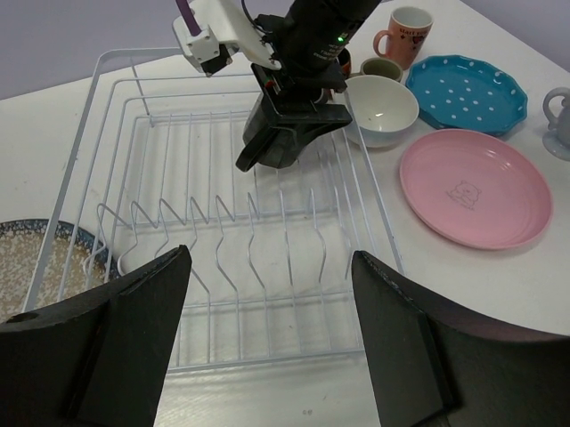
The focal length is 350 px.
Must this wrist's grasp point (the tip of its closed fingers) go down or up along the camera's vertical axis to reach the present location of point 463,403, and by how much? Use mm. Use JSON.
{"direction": "down", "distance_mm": 17}

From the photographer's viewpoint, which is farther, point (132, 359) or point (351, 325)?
point (351, 325)

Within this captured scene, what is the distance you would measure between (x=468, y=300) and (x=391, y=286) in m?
0.359

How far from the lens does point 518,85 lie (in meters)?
0.576

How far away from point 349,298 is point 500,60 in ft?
1.893

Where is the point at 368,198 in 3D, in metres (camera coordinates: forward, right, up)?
(0.474, 0.115, 0.023)

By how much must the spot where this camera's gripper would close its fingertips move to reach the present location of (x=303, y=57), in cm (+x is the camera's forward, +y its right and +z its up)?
(14.7, 2.3, 15.3)

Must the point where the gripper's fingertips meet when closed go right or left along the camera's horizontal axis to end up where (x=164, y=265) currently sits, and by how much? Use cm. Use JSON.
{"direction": "left", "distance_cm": 3.6}

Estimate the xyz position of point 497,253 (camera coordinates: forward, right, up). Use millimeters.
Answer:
(433, 268, -48)

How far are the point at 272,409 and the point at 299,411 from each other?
1.06 inches

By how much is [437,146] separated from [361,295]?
447mm

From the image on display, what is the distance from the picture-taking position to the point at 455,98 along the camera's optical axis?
1.892ft

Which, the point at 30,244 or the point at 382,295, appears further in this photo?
the point at 30,244

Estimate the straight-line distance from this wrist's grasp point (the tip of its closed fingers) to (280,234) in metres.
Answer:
0.291

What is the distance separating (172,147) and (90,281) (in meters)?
0.224

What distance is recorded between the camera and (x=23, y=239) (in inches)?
16.33

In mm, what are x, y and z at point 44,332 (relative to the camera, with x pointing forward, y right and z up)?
(62, -43, -21)

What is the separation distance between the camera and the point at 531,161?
1.583 feet

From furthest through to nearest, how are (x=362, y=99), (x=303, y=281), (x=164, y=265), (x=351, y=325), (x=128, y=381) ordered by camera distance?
(x=362, y=99) > (x=303, y=281) > (x=351, y=325) > (x=164, y=265) > (x=128, y=381)

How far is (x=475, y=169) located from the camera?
0.498 metres

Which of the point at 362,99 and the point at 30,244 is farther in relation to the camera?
the point at 362,99

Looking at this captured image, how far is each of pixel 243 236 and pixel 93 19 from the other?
419 millimetres

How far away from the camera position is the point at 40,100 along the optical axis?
1.847 ft

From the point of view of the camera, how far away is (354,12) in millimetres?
264

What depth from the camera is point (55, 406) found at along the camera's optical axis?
0.067 metres

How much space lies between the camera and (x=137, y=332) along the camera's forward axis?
99mm

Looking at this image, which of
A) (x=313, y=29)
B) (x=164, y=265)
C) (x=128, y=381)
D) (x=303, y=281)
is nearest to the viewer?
(x=128, y=381)
